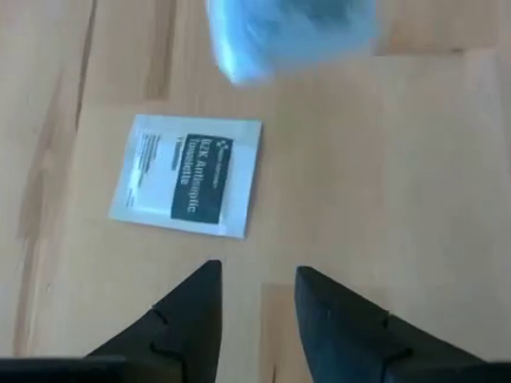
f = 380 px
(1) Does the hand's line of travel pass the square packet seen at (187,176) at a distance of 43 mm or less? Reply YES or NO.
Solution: YES.
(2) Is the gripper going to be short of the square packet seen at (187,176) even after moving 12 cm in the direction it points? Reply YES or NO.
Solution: NO.
